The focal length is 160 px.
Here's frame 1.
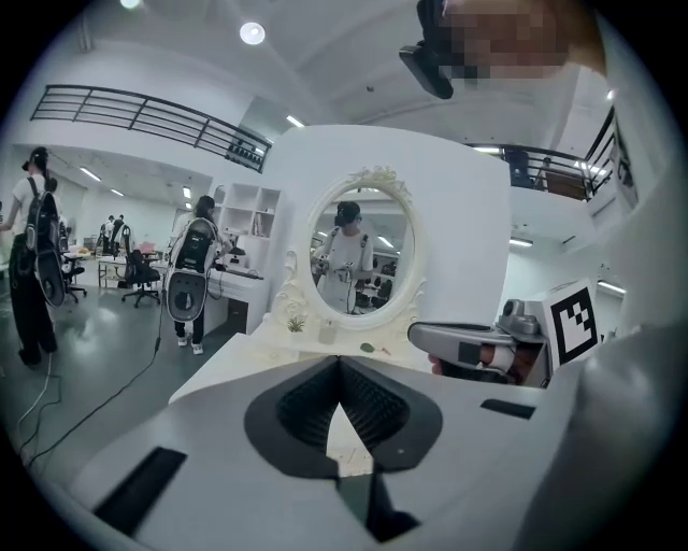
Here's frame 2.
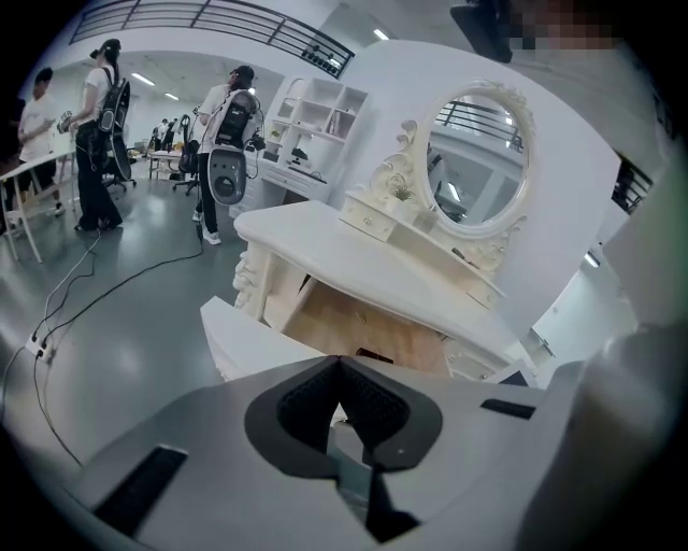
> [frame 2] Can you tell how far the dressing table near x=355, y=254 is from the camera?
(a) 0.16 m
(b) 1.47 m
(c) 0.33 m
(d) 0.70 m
(c) 0.33 m
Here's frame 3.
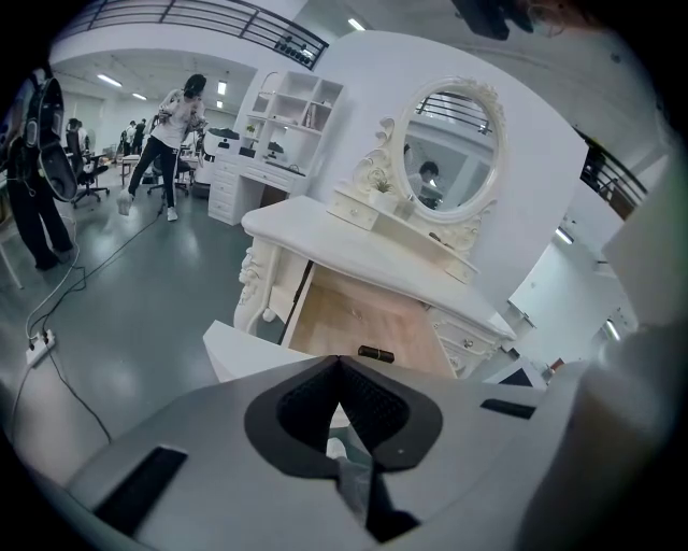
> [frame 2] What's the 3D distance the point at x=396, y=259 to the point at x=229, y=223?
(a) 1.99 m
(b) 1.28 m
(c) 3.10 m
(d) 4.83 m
(a) 1.99 m
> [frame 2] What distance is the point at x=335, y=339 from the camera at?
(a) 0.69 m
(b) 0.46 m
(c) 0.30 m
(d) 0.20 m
(c) 0.30 m
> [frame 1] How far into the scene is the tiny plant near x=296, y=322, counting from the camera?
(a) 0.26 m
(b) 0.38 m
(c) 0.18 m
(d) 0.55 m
(d) 0.55 m
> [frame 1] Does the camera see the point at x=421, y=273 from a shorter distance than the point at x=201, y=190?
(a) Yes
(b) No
(a) Yes
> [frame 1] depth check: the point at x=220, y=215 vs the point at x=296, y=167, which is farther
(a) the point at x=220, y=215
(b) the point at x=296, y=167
(b) the point at x=296, y=167
